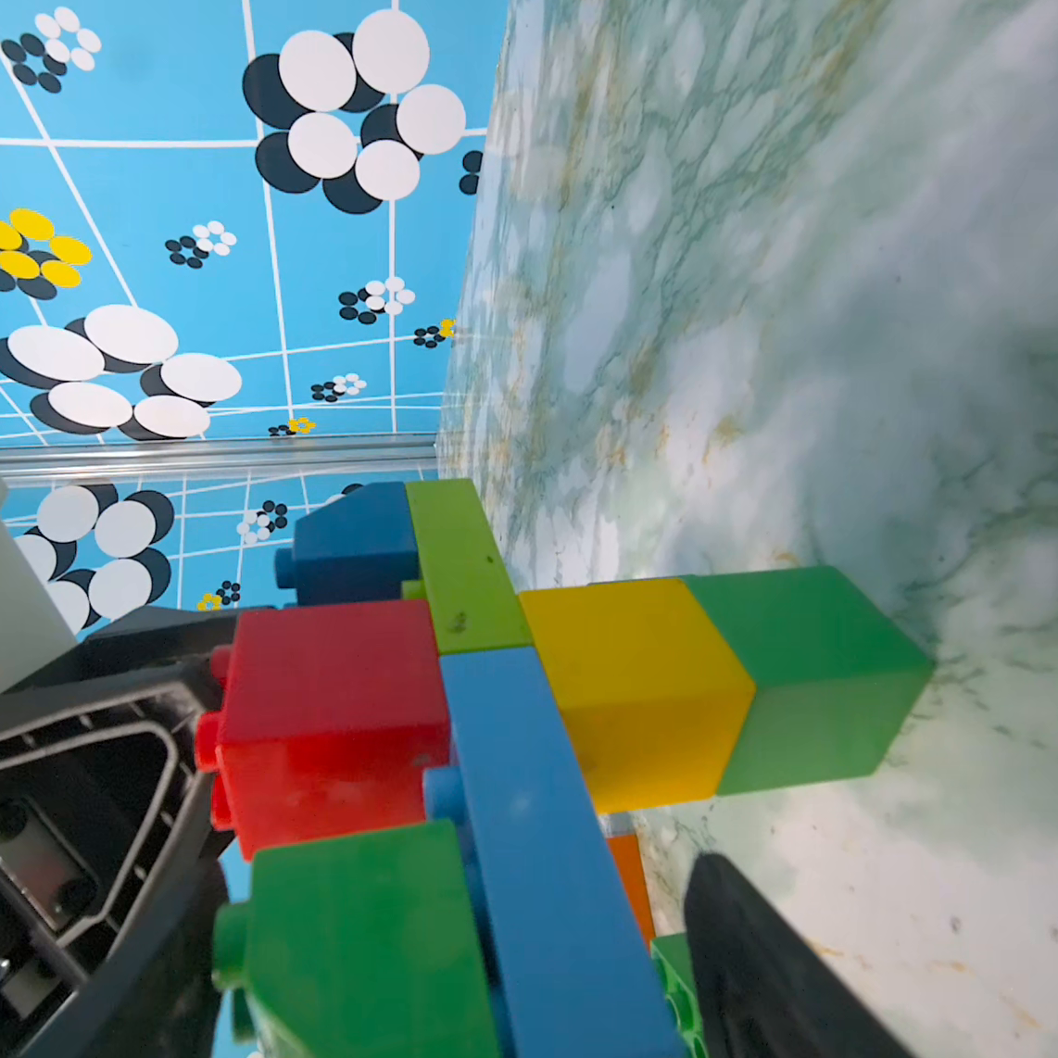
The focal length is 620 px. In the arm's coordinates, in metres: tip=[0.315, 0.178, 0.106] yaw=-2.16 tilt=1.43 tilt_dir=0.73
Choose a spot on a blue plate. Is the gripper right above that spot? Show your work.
Blue plate: pixel (535, 842)
Where the gripper would land: (985, 835)
Offset right in the picture ~ 0.009 m, ignoring height (the point only appears left of the landing spot because of the viewpoint)
Offset up in the picture ~ 0.014 m
Picture right, in the arm's axes = (cos(yaw), sin(yaw)) = (cos(-2.16), sin(-2.16)) = (-0.556, -0.831)
Picture up, in the arm's axes = (-sin(yaw), cos(yaw)) = (0.831, -0.556)
Move = offset right * picture right + offset up * picture up = 0.009 * (-0.556, -0.831) + 0.014 * (0.831, -0.556) = (0.007, -0.015) m
Goal = tip + move = (0.315, 0.178) + (0.007, -0.015) = (0.322, 0.163) m
Distance to move = sqrt(0.007**2 + (-0.015)**2) = 0.017 m
Lined up (within 0.02 m)? 0.017 < 0.02, so yes
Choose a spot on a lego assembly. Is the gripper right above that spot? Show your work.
Lego assembly: pixel (633, 690)
Where the gripper would land: (985, 835)
Offset right in the picture ~ -0.016 m
Offset up in the picture ~ 0.022 m
Picture right, in the arm's axes = (cos(yaw), sin(yaw)) = (cos(-2.16), sin(-2.16)) = (-0.556, -0.831)
Picture up, in the arm's axes = (-sin(yaw), cos(yaw)) = (0.831, -0.556)
Move = offset right * picture right + offset up * picture up = -0.016 * (-0.556, -0.831) + 0.022 * (0.831, -0.556) = (0.027, 0.001) m
Goal = tip + move = (0.315, 0.178) + (0.027, 0.001) = (0.342, 0.179) m
Distance to move = sqrt(0.027**2 + 0.001**2) = 0.027 m
Lined up (within 0.02 m)? 0.027 >= 0.02, so no
